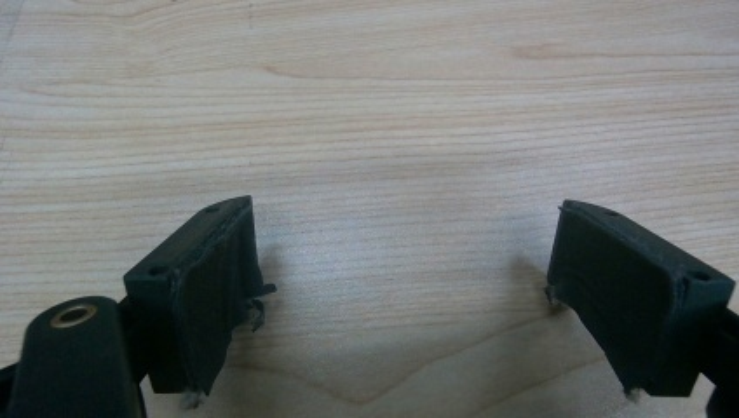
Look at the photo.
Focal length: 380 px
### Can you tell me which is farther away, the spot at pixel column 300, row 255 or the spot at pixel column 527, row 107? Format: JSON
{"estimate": "spot at pixel column 527, row 107"}

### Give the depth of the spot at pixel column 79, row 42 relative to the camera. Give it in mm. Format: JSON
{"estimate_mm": 145}

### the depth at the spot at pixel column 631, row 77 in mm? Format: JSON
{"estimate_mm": 141}

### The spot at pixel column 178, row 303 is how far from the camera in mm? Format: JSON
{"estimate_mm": 60}

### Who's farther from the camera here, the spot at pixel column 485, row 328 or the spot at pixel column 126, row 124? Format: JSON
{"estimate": "spot at pixel column 126, row 124"}

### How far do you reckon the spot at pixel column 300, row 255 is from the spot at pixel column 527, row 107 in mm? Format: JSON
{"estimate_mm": 94}

